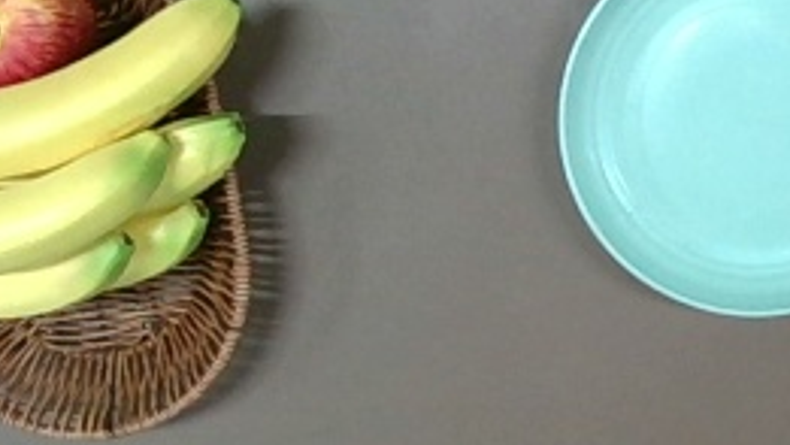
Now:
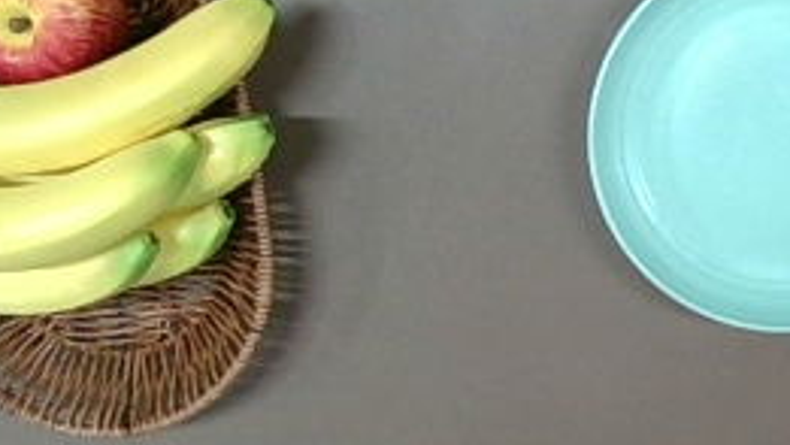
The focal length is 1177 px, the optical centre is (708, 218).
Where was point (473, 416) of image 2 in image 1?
[455, 409]
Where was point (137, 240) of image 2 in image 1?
[111, 242]
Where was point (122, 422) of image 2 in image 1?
[105, 424]
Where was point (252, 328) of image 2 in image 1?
[232, 327]
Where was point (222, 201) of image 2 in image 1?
[196, 200]
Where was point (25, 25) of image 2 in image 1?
out of view
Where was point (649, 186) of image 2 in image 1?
[622, 174]
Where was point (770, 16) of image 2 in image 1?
[738, 0]
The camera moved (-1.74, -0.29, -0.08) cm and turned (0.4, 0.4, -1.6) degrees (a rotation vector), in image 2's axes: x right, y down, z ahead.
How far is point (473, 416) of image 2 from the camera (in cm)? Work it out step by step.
Same point in image 1: (455, 409)
Lens distortion: small
With the camera's turn undone = (455, 409) rotated by (-0.4, -0.4, 1.6) degrees = (441, 410)
Disparity in x = 441 - 473 = -32 px
Pixels from centre = 441 - 708 = -267 px
Depth = (focal length × move right - pixels from centre × move ahead) / disparity = (1177 × (-1.74) - (-267) × (-0.08)) / (-32) = (-2047.98 - 21.36) / (-32) = -2069.34 / (-32) = 64.7 cm
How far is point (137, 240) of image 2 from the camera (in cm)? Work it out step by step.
Same point in image 1: (111, 242)
Lens distortion: small
With the camera's turn undone = (111, 242) rotated by (-0.4, -0.4, 1.6) degrees = (100, 233)
Disparity in x = 100 - 137 = -37 px
Pixels from centre = 100 - 708 = -608 px
Depth = (focal length × move right - pixels from centre × move ahead) / disparity = (1177 × (-1.74) - (-608) × (-0.08)) / (-37) = (-2047.98 - 48.64) / (-37) = -2096.62 / (-37) = 56.7 cm
